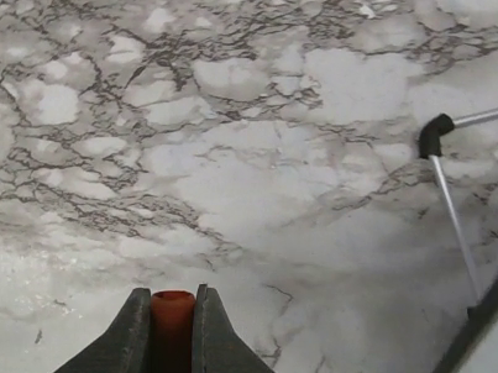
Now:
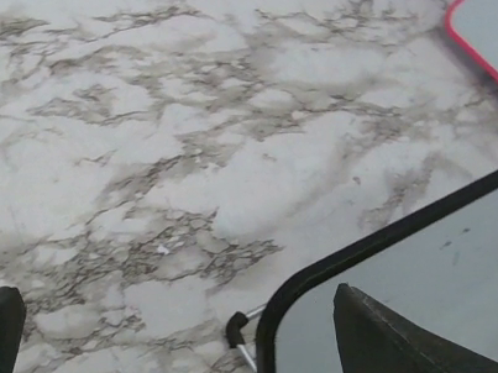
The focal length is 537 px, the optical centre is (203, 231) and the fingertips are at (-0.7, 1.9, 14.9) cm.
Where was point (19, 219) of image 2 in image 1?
out of view
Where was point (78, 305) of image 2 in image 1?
[247, 60]
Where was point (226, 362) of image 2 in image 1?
[410, 173]
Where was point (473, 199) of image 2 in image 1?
out of view
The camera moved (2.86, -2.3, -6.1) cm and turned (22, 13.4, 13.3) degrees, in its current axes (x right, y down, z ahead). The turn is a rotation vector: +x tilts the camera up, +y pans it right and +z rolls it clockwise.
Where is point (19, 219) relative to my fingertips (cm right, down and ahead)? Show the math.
Match in image 1: out of view, so can't triangulate
Depth by eye ≈ 36.7 cm
Right of the camera = (x − centre x) × depth ÷ focal length = (19 − 203) × 36.7 ÷ 537 = -12.6 cm
Down from the camera = (y − centre y) × depth ÷ focal length = (219 − 231) × 36.7 ÷ 537 = -0.8 cm
From the fingertips = (right, down, depth) − fingertips = (-12.6, -0.8, 36.7) − (-0.7, 1.9, 14.9) = (-11.9, -2.7, 21.8) cm
Between the fingers? no
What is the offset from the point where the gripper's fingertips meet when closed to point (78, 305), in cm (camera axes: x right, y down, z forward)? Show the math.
Match in image 1: (247, 60)
Lens distortion: small
Corrected for the turn = (247, 60) rotated by (-22, -13.4, -13.3) degrees = (105, 279)
Parallax in x = 105 − 78 = 27 px
Pixels from centre = 105 − 203 = -98 px
Depth = (focal length × move right − pixels from centre × move ahead) ÷ parallax = (537 × 2.86 − (-98) × (-6.1)) ÷ 27 = (1535.82 − 597.8) ÷ 27 = 938.02 ÷ 27 = 34.7 cm
Right of the camera = (x − centre x) × depth ÷ focal length = (78 − 203) × 34.7 ÷ 537 = -8.1 cm
Down from the camera = (y − centre y) × depth ÷ focal length = (305 − 231) × 34.7 ÷ 537 = 4.8 cm
From the fingertips = (right, down, depth) − fingertips = (-8.1, 4.8, 34.7) − (-0.7, 1.9, 14.9) = (-7.4, 2.9, 19.8) cm
Between the fingers? no
